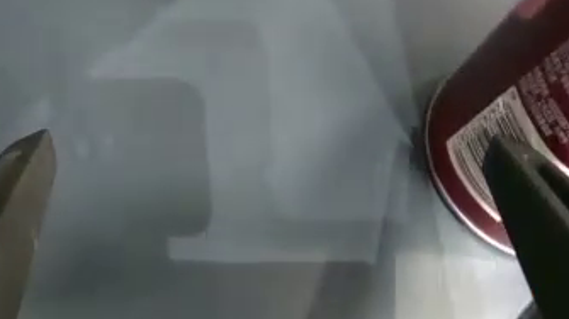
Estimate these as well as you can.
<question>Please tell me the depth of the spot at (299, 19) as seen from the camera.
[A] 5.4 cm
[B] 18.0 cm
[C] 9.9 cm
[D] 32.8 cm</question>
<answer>B</answer>
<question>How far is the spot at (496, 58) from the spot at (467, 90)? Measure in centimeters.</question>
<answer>1.4 cm</answer>
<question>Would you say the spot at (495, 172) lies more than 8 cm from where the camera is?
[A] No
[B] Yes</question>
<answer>B</answer>
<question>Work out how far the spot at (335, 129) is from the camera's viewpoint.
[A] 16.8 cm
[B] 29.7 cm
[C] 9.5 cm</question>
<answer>A</answer>
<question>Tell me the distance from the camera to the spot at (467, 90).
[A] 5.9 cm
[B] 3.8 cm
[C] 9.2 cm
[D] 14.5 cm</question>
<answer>D</answer>
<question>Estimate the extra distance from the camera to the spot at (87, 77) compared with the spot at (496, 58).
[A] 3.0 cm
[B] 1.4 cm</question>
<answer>A</answer>
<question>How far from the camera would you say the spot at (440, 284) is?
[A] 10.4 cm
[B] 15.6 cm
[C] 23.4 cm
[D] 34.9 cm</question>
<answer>B</answer>
